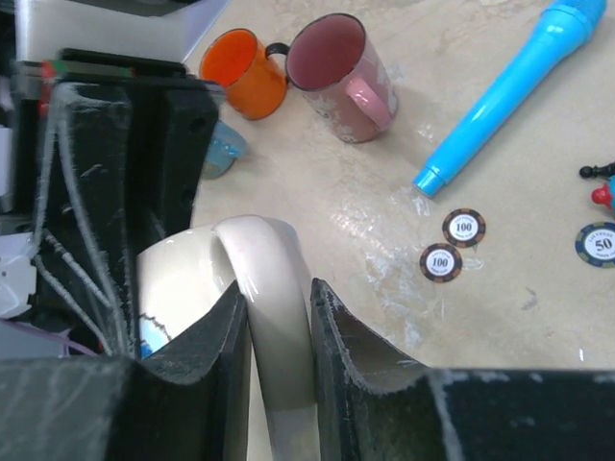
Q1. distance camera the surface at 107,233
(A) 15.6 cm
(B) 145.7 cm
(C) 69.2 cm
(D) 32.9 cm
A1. A

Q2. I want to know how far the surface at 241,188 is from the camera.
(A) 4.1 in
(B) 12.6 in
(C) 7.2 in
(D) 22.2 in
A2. D

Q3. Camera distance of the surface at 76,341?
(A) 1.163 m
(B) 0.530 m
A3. B

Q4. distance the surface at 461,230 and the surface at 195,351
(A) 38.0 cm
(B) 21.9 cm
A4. A

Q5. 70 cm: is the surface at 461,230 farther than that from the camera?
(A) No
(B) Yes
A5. A

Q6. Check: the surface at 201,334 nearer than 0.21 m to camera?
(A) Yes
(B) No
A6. A

